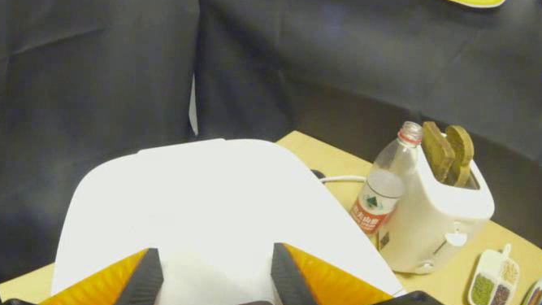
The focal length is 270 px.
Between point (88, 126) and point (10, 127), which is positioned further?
point (88, 126)

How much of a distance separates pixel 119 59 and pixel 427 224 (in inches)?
29.46

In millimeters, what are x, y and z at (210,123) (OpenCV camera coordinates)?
(-219, -121, 912)

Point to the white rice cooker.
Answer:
[197, 198]

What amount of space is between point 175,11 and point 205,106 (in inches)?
15.48

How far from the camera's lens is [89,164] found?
57.5 cm

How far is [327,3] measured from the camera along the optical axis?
492 mm

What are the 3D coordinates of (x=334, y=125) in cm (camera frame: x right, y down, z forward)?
(16.8, -7.8, 66.4)

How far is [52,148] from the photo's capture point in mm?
476

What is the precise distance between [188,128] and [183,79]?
187 mm

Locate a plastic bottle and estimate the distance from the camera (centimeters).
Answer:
(380, 194), 39.1 centimeters

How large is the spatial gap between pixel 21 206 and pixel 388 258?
0.88m

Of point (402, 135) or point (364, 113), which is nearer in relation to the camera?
point (402, 135)

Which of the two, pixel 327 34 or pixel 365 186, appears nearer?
pixel 365 186

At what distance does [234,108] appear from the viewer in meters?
0.81

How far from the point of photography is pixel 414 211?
343mm

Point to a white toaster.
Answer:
(438,218)

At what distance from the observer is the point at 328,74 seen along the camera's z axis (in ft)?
1.96

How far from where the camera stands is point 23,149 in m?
0.41

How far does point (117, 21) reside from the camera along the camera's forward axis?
0.48 meters
